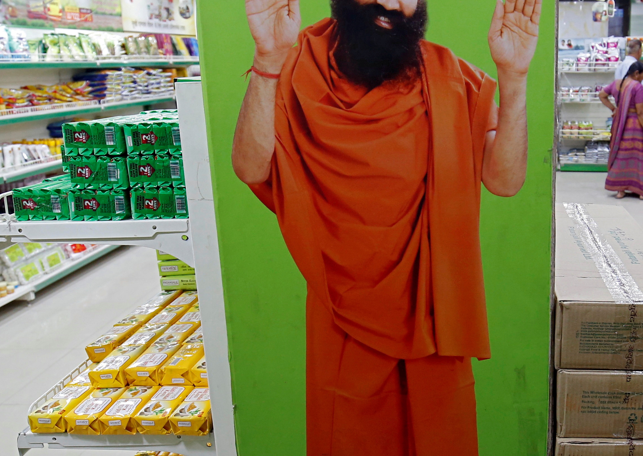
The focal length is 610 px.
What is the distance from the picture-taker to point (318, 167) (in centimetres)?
150

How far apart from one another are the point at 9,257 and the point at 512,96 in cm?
577

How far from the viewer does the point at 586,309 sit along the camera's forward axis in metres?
1.48

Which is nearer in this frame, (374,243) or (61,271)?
(374,243)

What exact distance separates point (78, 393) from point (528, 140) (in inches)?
61.0

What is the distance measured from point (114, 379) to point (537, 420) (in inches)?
50.1

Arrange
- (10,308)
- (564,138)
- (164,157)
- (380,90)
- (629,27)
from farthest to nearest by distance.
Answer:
(629,27)
(564,138)
(10,308)
(164,157)
(380,90)

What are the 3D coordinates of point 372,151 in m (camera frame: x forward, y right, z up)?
(1.45, 0.13, 0.18)

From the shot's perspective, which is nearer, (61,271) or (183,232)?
(183,232)

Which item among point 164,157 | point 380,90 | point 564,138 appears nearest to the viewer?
point 380,90

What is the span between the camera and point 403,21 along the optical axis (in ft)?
4.49

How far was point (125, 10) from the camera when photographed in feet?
32.4

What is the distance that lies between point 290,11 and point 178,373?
1177 millimetres

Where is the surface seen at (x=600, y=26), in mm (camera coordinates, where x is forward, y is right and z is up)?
(13747, 6866, 4964)

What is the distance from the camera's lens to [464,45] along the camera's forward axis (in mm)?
1351

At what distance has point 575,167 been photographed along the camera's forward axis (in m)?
9.58

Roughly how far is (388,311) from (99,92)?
278 inches

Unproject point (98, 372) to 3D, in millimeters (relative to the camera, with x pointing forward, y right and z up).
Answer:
(2055, -654, -431)

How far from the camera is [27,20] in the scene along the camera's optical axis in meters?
7.57

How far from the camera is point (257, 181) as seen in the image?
5.02ft

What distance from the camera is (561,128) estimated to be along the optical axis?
9684 millimetres

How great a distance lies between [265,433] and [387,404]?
0.34 metres

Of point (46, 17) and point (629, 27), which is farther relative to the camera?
point (629, 27)
